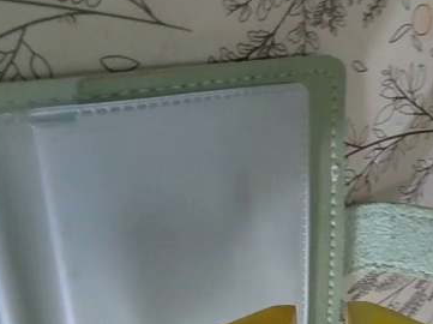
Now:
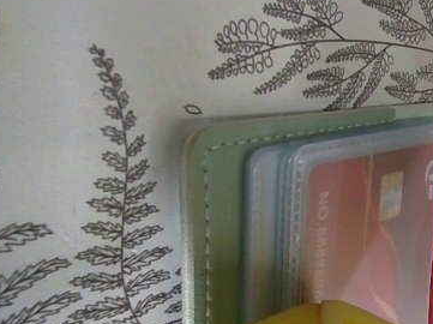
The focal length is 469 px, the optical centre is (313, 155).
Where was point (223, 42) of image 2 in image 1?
out of view
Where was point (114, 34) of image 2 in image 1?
out of view
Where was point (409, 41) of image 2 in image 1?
out of view
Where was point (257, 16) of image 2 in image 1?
out of view
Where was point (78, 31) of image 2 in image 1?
out of view
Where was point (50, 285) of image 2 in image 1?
out of view
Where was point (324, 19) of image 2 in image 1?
out of view
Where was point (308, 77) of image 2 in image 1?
out of view
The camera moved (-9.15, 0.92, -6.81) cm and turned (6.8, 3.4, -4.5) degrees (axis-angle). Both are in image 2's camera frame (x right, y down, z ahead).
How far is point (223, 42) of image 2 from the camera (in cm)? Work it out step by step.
Same point in image 1: out of view, so can't triangulate
Depth by eye ≈ 8.1 cm
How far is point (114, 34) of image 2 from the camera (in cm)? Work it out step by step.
Same point in image 1: out of view, so can't triangulate
Depth by eye ≈ 6.9 cm
